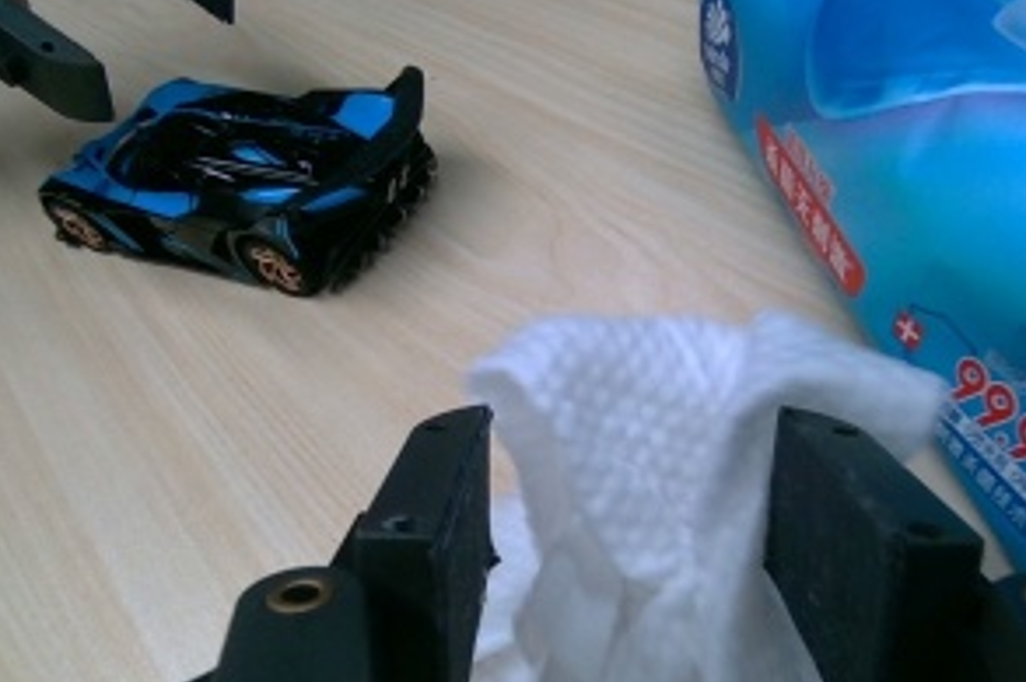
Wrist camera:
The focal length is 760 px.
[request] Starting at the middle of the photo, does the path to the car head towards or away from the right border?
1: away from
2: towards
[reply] 1
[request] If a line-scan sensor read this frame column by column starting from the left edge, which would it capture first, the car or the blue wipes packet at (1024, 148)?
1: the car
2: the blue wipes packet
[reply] 1
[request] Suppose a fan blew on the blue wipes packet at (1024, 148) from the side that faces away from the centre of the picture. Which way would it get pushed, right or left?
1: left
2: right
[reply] 1
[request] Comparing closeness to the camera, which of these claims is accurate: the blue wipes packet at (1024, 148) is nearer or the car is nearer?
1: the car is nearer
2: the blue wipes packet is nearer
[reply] 2
